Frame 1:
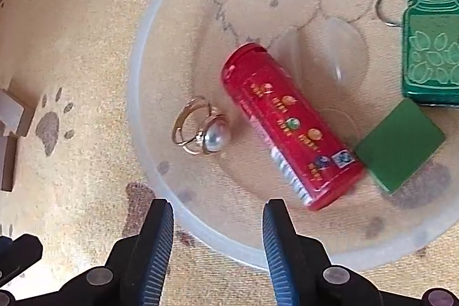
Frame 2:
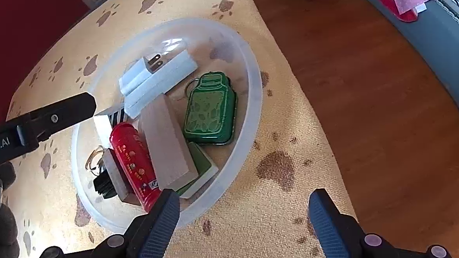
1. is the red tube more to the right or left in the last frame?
left
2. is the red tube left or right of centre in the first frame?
right
